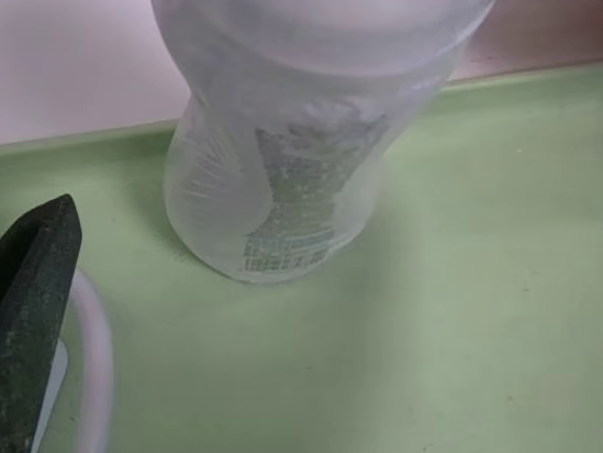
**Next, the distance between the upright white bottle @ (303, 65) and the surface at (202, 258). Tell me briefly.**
Approximately 10.1 cm.

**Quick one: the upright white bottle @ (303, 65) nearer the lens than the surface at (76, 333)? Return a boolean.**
True

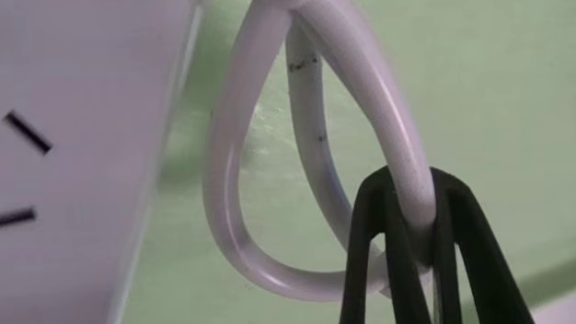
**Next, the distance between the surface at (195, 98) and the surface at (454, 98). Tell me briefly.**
Approximately 8.4 cm.

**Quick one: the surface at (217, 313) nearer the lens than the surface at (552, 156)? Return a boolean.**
True

